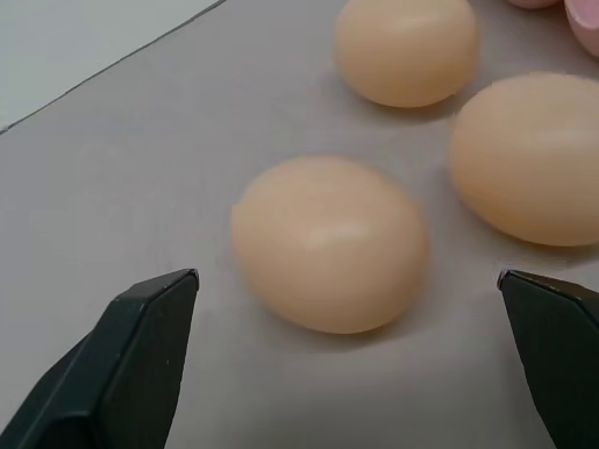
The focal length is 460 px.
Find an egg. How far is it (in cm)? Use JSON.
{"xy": [330, 240], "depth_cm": 9.0}
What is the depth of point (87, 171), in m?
0.16
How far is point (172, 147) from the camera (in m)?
0.16
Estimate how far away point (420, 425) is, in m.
0.10
